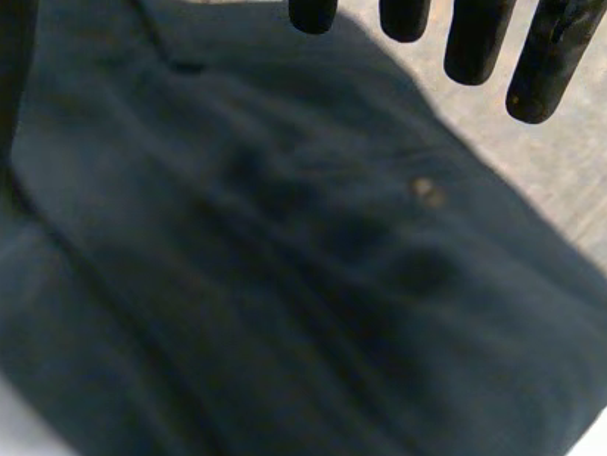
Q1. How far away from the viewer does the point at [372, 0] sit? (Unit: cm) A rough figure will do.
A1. 84 cm

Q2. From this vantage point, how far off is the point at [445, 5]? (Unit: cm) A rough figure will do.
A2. 77 cm

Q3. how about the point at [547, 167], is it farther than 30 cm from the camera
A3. yes

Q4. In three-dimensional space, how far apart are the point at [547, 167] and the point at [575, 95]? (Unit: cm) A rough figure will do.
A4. 8 cm

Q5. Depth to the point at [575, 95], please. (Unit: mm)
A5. 660 mm

